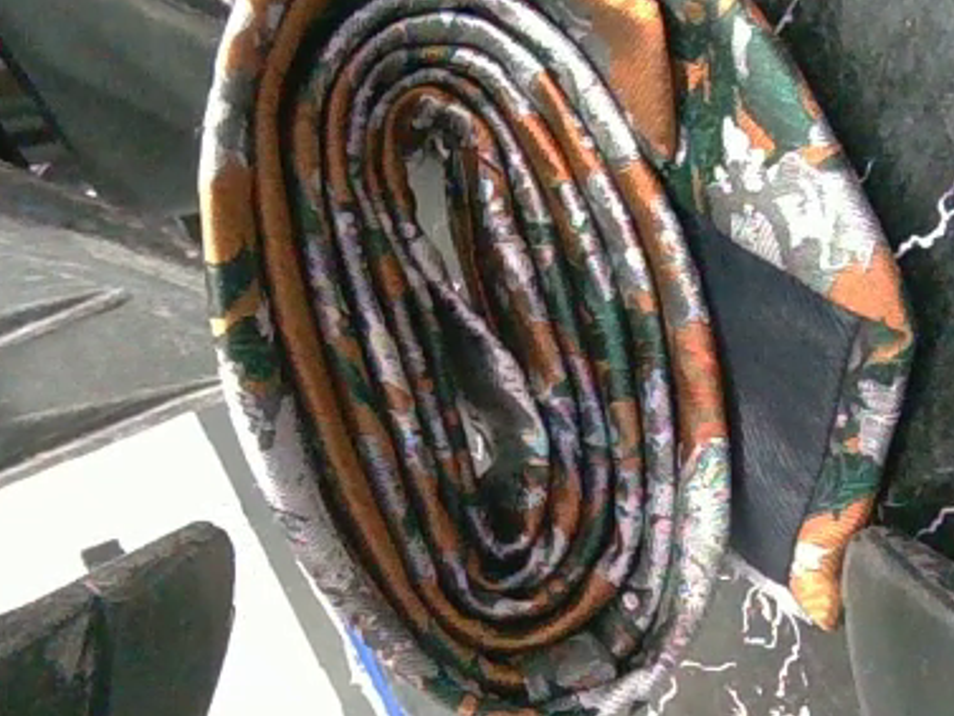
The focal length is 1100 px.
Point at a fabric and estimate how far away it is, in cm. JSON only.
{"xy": [489, 24], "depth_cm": 14.1}
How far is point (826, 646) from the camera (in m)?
0.168
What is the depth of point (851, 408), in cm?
13.7
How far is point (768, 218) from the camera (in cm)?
13.7
